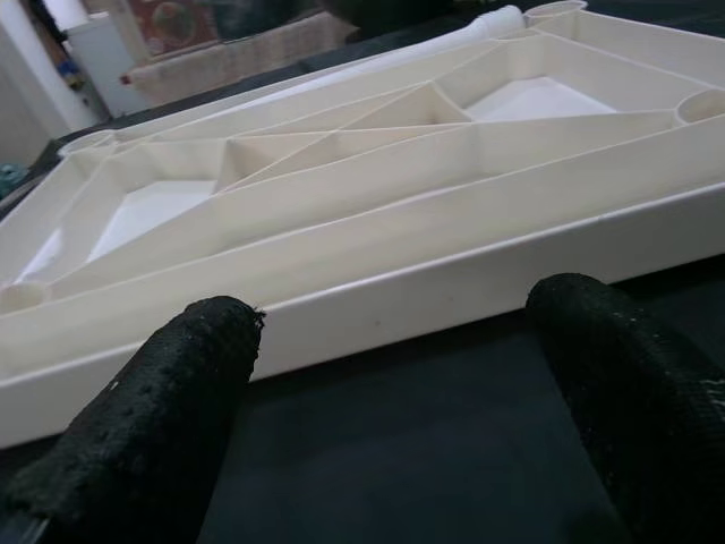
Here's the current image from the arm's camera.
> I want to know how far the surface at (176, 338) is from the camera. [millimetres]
About 76 millimetres.
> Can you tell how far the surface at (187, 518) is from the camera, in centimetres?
About 6.8 centimetres.
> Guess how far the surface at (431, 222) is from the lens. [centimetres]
About 16.9 centimetres.
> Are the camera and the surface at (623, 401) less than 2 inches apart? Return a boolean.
False
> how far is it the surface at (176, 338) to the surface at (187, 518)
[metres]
About 0.027 metres.
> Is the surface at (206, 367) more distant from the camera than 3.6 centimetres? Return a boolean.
True
